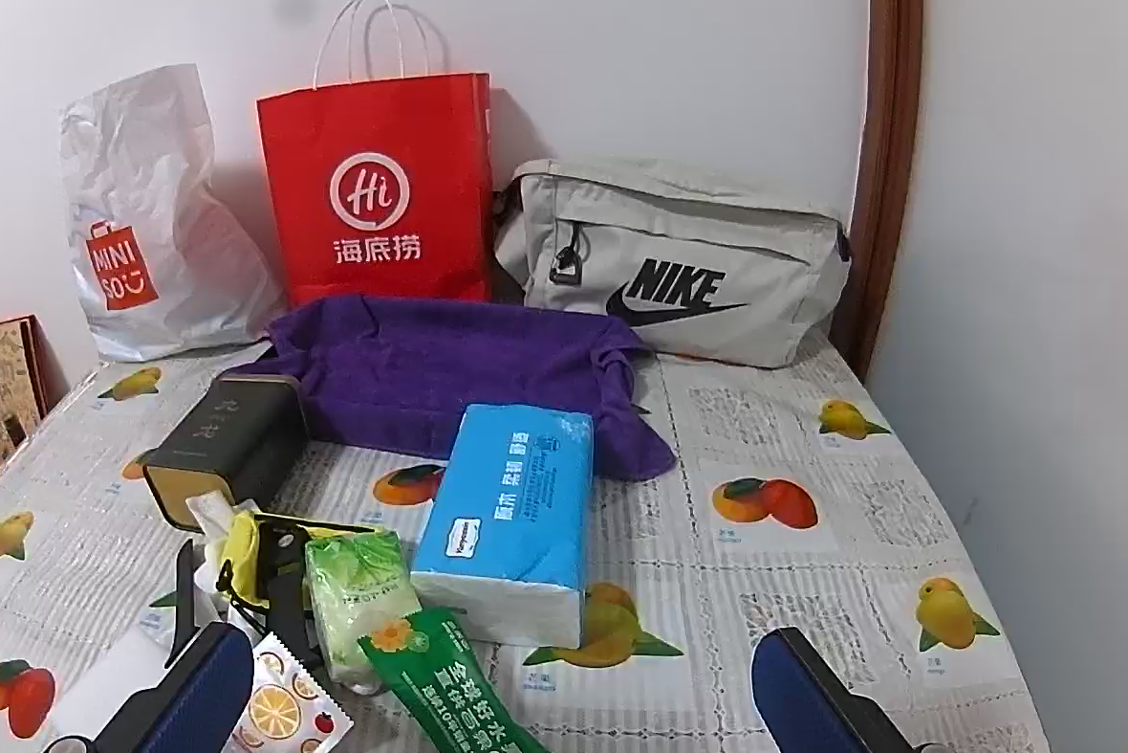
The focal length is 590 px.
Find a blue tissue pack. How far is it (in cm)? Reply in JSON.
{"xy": [504, 541], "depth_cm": 30.6}
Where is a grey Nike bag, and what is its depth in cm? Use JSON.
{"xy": [722, 268], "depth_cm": 52.6}
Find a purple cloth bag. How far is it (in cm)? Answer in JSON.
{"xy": [387, 372], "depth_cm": 55.3}
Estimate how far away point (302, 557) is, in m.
0.315
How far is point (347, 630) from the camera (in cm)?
27.3
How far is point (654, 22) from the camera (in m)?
0.527
